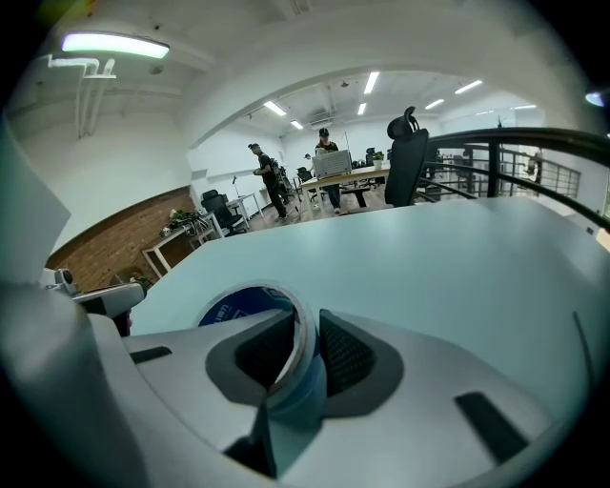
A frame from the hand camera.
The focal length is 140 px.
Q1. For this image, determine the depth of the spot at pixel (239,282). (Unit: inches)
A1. 8.5 inches

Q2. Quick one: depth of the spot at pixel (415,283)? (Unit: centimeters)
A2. 12.9 centimeters

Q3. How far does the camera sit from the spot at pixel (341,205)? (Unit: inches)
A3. 118.9 inches

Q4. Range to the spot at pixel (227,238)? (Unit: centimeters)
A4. 44.9 centimeters

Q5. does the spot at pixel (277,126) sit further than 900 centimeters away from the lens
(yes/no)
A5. no

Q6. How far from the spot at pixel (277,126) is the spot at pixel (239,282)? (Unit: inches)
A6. 283.1 inches

